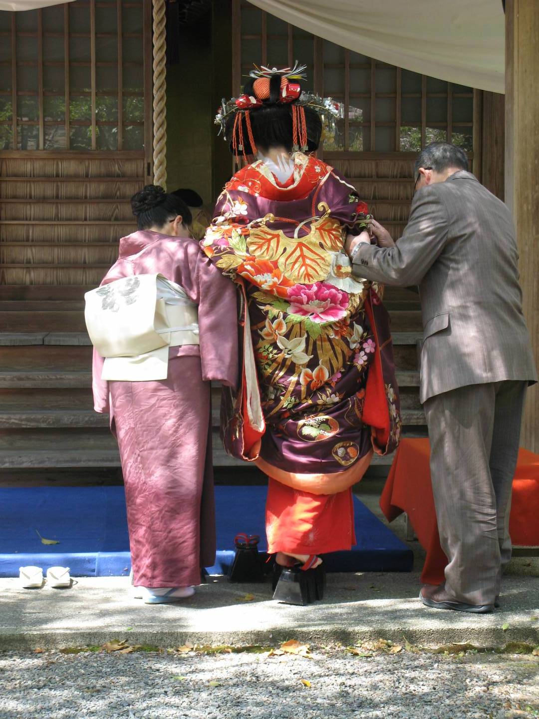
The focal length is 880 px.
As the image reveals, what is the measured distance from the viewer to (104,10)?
684 cm

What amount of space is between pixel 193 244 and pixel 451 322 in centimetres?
105

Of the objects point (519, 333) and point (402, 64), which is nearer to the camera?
point (519, 333)

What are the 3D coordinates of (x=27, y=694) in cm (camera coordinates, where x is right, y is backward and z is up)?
(-72, -259, -99)

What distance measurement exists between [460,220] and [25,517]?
103 inches

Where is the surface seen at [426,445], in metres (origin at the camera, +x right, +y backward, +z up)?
(0.72, -4.00, -0.39)

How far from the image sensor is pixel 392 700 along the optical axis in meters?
2.56

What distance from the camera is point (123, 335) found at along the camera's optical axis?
3.40 meters

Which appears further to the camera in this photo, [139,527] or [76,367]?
[76,367]

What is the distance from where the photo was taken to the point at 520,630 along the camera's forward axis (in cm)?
305

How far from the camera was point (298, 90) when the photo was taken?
134 inches

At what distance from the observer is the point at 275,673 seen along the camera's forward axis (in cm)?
277

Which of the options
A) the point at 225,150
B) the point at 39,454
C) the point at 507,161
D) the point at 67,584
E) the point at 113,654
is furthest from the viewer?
the point at 225,150

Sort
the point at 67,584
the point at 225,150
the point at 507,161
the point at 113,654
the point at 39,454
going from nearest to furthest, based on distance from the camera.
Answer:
the point at 113,654
the point at 67,584
the point at 507,161
the point at 39,454
the point at 225,150

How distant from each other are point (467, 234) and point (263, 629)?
159cm

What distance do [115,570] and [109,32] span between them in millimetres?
4693

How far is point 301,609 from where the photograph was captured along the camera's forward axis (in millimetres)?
3295

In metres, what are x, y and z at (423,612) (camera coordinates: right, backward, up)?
(0.57, -3.24, -0.94)

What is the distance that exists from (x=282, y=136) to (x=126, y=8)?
407 cm

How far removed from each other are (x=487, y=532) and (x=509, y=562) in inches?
26.5

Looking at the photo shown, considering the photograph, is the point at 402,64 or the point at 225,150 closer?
the point at 402,64

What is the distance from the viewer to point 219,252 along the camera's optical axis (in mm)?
3344

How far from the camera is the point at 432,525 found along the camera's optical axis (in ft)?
11.6
